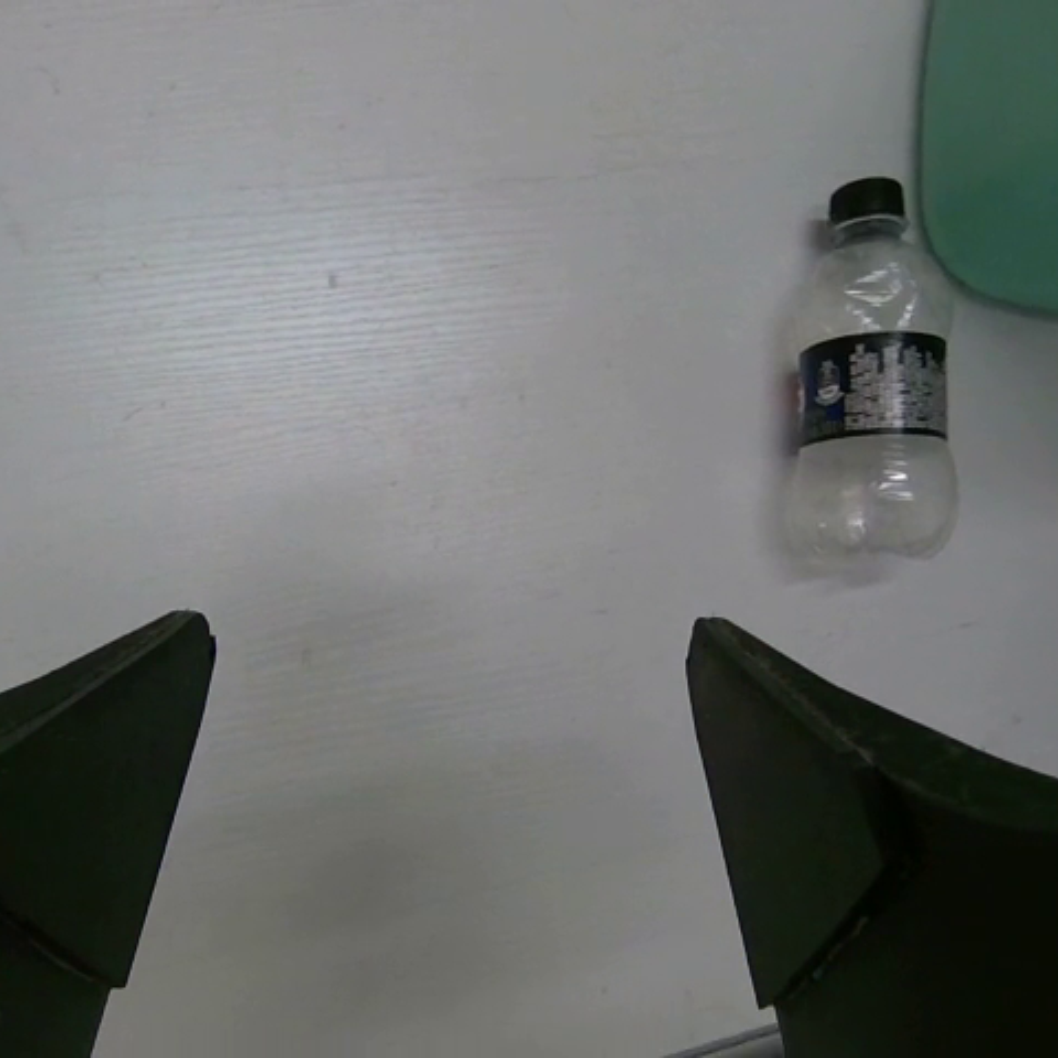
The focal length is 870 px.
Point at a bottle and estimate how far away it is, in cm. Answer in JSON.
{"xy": [871, 490], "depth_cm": 33.4}
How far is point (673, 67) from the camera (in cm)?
37.4
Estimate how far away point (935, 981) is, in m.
0.070
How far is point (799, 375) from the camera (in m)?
0.383
